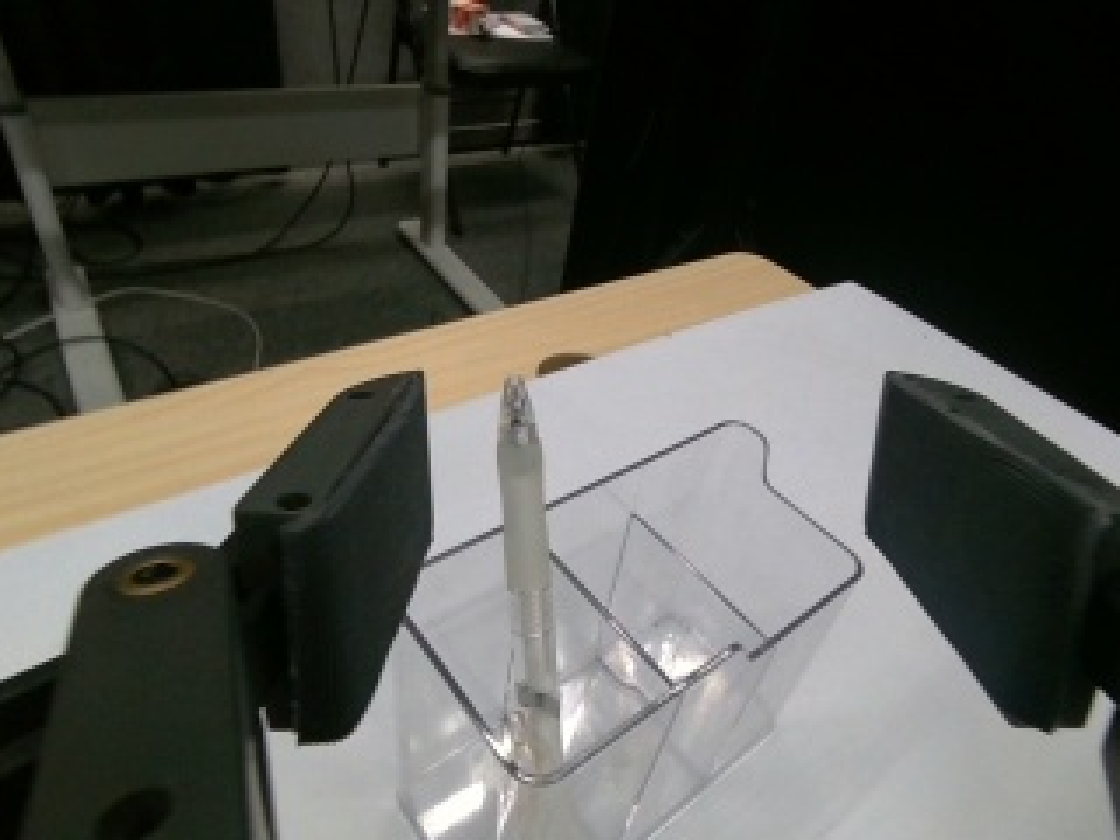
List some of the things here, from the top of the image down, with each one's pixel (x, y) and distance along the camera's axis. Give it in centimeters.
black chair: [516, 68]; 175.7 cm
clear plastic organizer: [691, 596]; 22.4 cm

